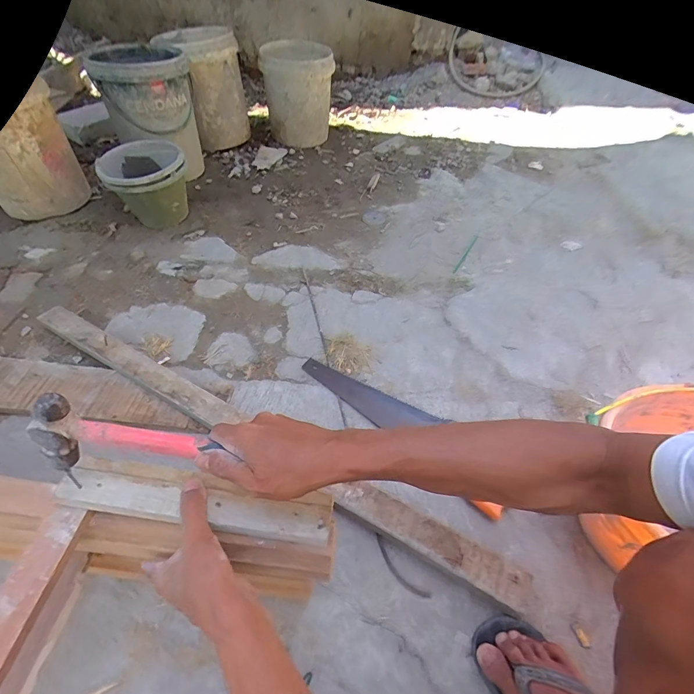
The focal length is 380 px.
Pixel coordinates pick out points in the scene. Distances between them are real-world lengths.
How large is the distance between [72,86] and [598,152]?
8.158 feet

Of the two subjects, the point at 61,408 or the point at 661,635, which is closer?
the point at 661,635

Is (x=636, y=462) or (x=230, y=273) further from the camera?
(x=230, y=273)

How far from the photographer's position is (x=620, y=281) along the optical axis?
42.53 inches

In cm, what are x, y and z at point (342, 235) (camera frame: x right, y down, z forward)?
(-1.4, -35.1, 119.5)

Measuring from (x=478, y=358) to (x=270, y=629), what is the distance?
70.8 centimetres

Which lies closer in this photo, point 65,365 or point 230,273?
point 65,365

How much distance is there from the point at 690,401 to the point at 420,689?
0.579 m

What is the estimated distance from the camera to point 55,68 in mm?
1627

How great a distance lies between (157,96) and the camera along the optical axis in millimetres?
1118

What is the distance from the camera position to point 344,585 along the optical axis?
23.18 inches

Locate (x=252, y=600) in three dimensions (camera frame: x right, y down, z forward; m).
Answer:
(-0.087, 0.232, 0.348)

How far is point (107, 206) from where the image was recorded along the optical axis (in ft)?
4.087

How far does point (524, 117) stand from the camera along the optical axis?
164.1 cm

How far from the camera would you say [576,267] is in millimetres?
1119

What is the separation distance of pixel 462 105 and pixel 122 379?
5.476ft

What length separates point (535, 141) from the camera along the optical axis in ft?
5.729

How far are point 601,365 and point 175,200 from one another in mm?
1232

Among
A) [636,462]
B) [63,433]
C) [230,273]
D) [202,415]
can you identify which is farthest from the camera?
[230,273]

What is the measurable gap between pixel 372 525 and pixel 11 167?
1.307 m

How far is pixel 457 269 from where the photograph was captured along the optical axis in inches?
44.65

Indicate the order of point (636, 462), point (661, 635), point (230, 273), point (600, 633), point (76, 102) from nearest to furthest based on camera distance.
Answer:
point (661, 635) → point (636, 462) → point (600, 633) → point (230, 273) → point (76, 102)

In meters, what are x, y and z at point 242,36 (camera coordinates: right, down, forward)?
(-0.493, -1.465, 1.792)
